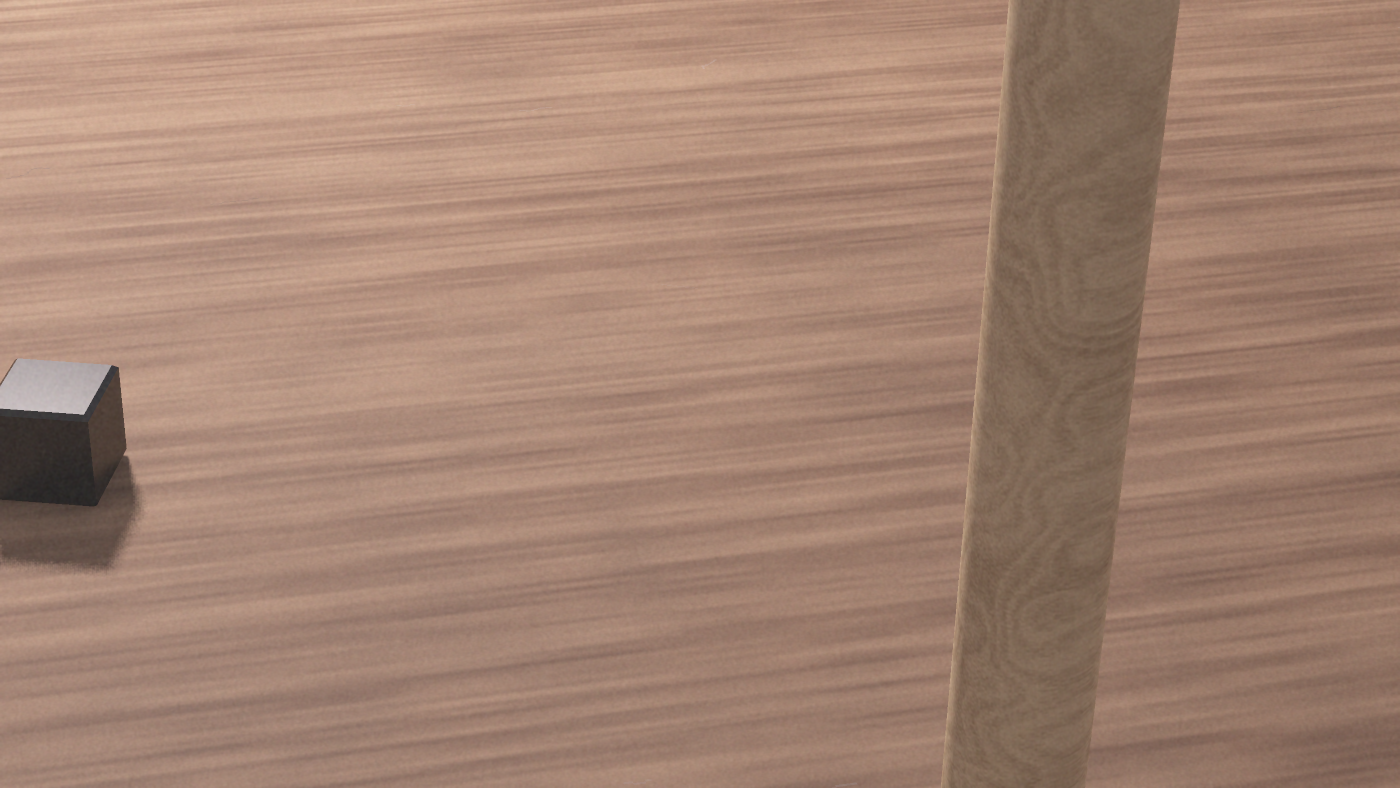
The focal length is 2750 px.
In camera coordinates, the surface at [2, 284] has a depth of 0.798 meters.
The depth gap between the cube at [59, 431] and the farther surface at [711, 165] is 0.189 meters.
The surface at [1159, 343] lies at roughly 0.784 meters from the camera.
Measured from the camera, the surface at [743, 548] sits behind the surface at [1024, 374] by 0.289 meters.
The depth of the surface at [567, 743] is 0.620 meters.
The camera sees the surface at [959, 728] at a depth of 0.439 meters.
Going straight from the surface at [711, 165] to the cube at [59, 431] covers 0.263 meters.
